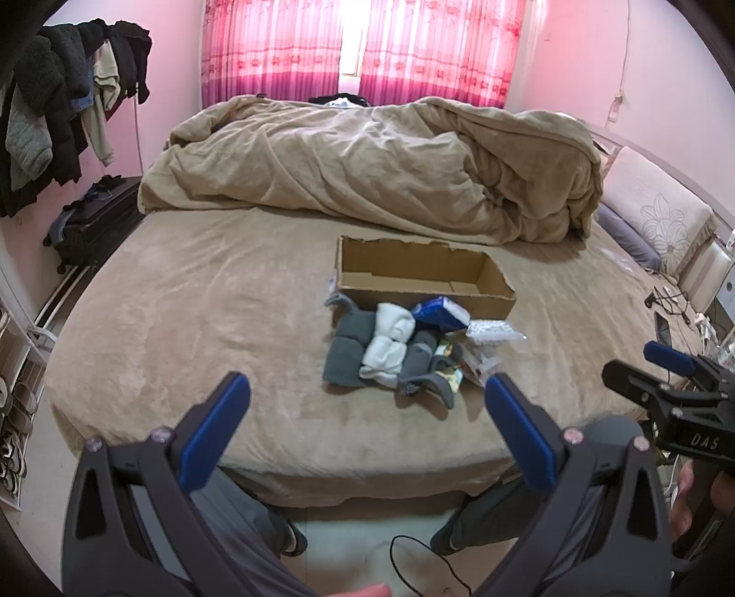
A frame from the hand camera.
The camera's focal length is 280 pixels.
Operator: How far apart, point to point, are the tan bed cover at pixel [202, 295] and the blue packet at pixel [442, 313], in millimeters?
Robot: 347
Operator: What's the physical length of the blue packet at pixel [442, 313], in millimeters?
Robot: 65
